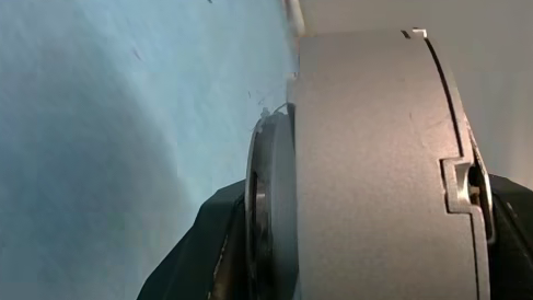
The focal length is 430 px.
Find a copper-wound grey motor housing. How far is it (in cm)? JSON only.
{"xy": [369, 233], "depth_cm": 6.6}
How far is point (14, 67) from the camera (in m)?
0.114
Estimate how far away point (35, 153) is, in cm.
11.8
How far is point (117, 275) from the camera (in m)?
0.148
